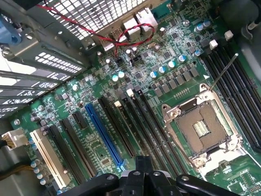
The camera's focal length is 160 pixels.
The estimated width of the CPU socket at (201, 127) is 8 centimeters.
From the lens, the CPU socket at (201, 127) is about 21 centimeters away.
